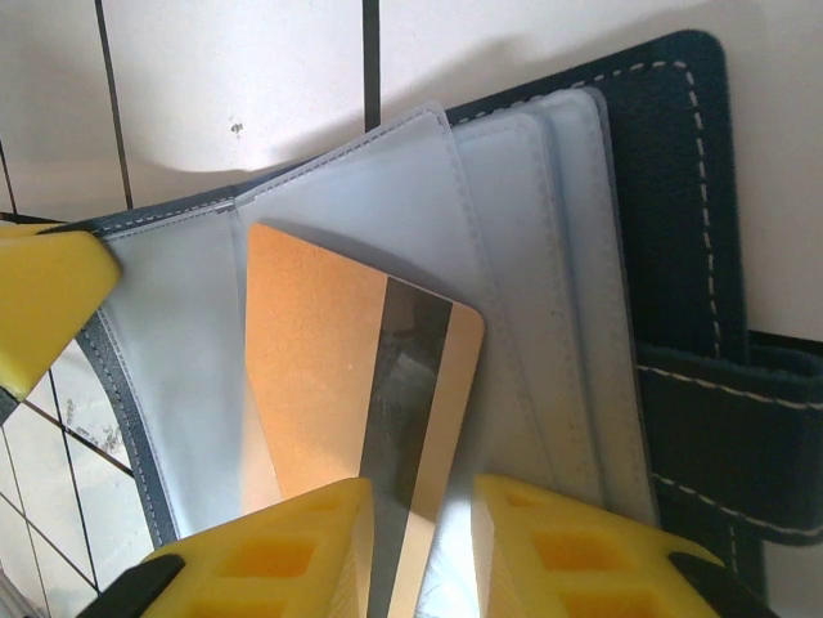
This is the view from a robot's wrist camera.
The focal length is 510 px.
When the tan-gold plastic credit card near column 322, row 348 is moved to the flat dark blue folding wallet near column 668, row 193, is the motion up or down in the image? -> up
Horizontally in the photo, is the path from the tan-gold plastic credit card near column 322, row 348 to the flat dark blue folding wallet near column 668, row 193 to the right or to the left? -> right
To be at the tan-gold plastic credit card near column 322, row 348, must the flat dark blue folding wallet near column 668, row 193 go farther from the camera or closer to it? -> farther
